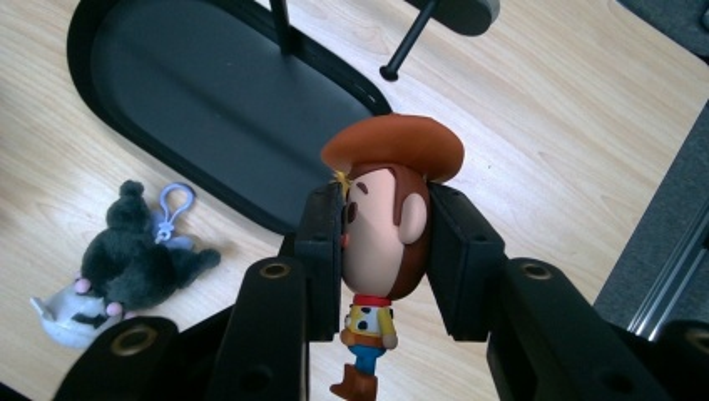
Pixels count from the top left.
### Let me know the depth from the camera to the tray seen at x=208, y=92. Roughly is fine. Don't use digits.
Thirty-two centimetres.

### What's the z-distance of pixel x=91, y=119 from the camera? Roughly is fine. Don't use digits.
Thirty-two centimetres.

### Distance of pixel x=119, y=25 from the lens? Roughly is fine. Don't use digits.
Thirty-two centimetres.

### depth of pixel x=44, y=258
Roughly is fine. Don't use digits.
Thirty-one centimetres.

